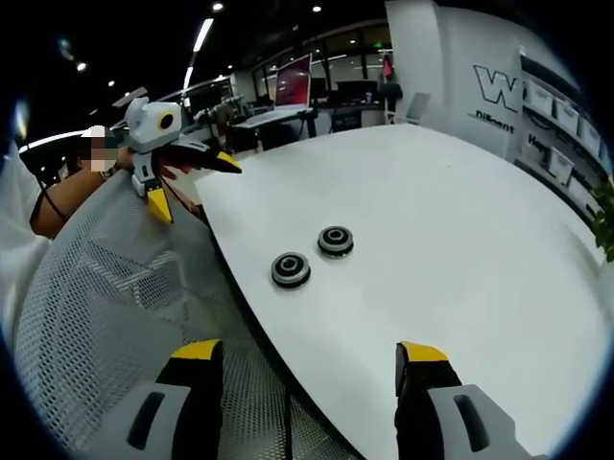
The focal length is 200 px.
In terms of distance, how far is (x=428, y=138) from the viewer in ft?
2.306

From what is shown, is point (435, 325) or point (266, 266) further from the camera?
point (266, 266)

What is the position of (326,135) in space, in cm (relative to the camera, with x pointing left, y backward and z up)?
(-7.0, -74.5, 44.2)

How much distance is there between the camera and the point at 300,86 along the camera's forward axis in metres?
0.624

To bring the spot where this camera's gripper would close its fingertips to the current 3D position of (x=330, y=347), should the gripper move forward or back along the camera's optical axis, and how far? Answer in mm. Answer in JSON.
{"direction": "forward", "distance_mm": 42}

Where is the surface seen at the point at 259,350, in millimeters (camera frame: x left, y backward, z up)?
(50, -179, -107)

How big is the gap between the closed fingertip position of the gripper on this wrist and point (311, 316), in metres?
0.070

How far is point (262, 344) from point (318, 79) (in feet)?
10.055

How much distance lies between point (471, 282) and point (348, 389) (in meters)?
0.194

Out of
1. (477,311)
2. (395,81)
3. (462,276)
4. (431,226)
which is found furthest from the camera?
(395,81)

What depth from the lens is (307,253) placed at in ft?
0.851

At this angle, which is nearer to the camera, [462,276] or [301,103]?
[462,276]

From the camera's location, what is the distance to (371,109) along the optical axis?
1957mm

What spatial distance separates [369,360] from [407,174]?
15.98 inches

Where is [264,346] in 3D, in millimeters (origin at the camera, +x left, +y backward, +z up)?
(46, -183, -104)

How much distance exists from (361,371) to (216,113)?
4188mm

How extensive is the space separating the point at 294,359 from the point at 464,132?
2337mm

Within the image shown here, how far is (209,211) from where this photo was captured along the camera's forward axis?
1.229 feet

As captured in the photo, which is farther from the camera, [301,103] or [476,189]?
[301,103]

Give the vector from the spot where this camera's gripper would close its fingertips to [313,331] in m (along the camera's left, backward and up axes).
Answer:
(0.000, -0.057, -0.022)

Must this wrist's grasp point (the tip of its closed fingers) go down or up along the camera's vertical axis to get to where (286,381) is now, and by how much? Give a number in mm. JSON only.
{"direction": "down", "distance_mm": 64}

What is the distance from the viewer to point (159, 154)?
8.98 inches

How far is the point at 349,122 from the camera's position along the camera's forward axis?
199.7 centimetres

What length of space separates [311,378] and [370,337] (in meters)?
0.066

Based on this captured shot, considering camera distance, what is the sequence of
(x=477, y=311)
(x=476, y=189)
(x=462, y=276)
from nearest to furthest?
(x=477, y=311)
(x=462, y=276)
(x=476, y=189)

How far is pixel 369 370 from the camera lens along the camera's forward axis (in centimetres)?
14.6

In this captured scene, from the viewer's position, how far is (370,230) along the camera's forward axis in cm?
28.0
